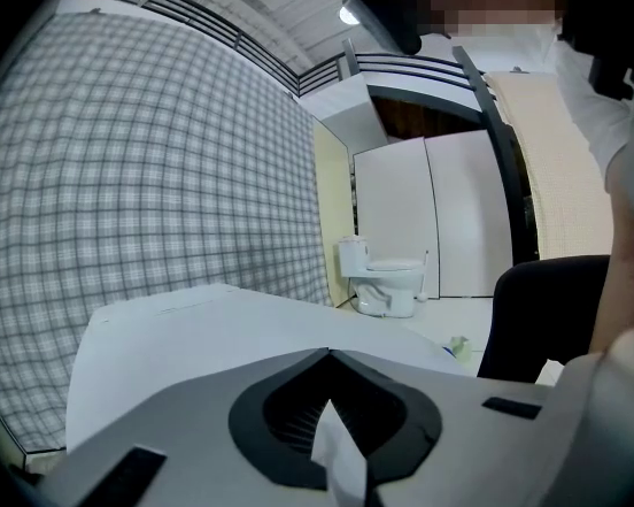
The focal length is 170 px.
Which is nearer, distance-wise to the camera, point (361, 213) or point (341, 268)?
point (341, 268)

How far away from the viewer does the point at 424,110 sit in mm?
1770

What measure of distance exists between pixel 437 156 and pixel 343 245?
1427mm

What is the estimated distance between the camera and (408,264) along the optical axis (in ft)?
3.809

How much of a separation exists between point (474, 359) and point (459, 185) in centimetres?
158.9

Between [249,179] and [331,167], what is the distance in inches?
38.71

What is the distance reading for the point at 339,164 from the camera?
1.696 m

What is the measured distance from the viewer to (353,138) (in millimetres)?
2526

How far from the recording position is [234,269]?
0.713 metres

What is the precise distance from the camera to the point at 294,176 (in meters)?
1.101

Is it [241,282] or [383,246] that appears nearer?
[241,282]

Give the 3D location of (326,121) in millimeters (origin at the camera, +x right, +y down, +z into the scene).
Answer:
(104, -1892, 2150)

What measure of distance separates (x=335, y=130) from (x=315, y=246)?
213.4cm

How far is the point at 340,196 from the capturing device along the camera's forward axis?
1.666 metres

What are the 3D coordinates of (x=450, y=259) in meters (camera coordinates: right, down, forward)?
(1.283, 0.047, 1.391)

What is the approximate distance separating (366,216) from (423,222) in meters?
0.633

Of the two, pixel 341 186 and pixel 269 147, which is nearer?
pixel 269 147

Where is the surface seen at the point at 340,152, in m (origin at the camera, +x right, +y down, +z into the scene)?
(0.240, -1.110, 1.741)

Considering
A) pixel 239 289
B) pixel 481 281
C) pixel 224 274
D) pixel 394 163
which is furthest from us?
pixel 394 163

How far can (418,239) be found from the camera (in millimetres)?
1586

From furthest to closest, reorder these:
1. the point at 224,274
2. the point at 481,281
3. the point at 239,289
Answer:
the point at 481,281 > the point at 224,274 > the point at 239,289

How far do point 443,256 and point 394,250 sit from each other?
51.1 cm

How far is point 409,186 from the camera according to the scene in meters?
1.645
